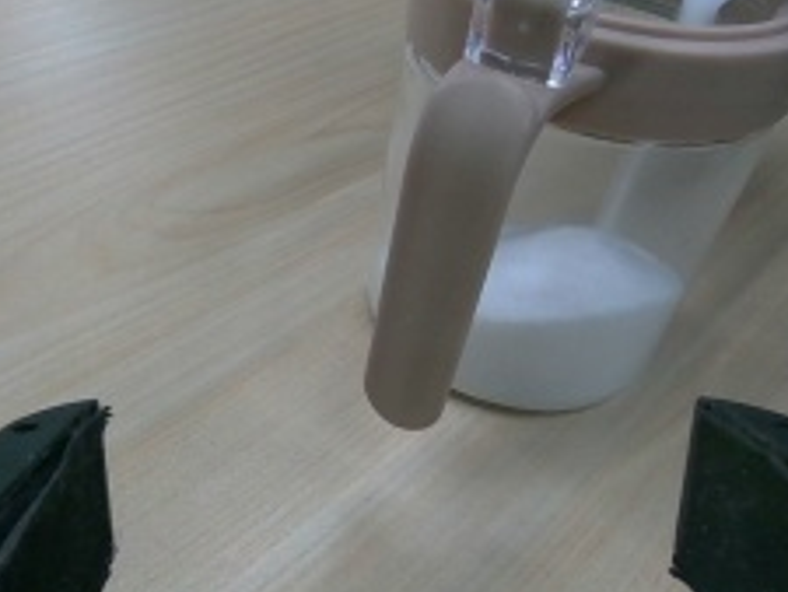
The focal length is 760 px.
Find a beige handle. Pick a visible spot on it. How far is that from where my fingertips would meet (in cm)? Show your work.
Where the fingertips would meet: at (401, 436), depth: about 11.4 cm
Beige handle: at (488, 110), depth: about 11.6 cm
Forward = object depth - fingertip depth = 11.6 - 11.4 = 0.2 cm
Right of the fingertips: about 1.4 cm
Down from the fingertips: about -4.9 cm
Straight-line distance = sqrt(forward^2 + right^2 + down^2) = sqrt(0.2^2 + 1.4^2 + (-4.9)^2) = 5.1 cm
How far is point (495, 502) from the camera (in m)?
0.173
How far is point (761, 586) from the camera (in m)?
0.079
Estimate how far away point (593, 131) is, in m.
0.133
